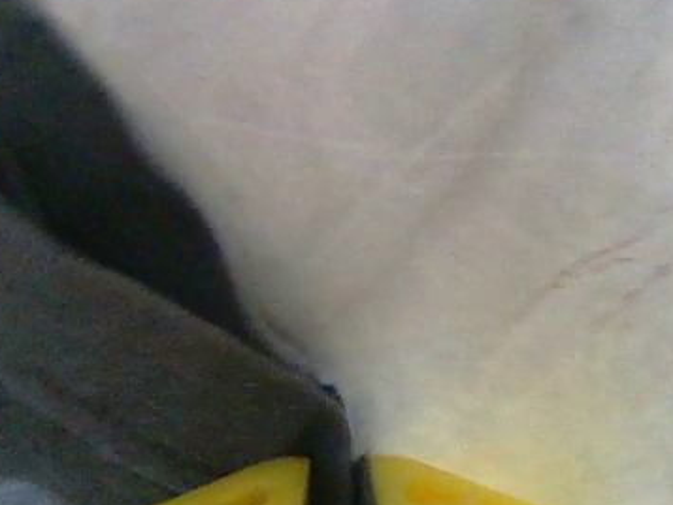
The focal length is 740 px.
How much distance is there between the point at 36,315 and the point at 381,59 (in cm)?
5.3

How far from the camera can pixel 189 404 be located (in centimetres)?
9.3

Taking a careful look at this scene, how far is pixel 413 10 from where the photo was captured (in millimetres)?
77

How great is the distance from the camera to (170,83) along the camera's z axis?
85mm

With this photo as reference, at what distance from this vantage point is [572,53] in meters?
0.075

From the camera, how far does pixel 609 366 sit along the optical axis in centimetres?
8.5

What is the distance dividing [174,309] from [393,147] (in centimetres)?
3.3

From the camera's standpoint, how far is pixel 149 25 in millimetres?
83

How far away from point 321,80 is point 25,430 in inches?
2.38

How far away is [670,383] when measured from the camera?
0.277 ft

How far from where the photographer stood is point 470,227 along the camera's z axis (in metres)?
0.083

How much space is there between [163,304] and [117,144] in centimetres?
2.0

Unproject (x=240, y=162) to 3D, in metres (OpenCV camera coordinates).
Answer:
(-0.011, -0.011, 0.087)

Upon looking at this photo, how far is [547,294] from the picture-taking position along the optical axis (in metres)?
0.084

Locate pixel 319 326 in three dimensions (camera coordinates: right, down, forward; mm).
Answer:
(-2, 9, 91)

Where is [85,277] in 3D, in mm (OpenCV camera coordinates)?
(-31, 3, 91)

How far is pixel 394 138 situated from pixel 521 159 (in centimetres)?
1.4
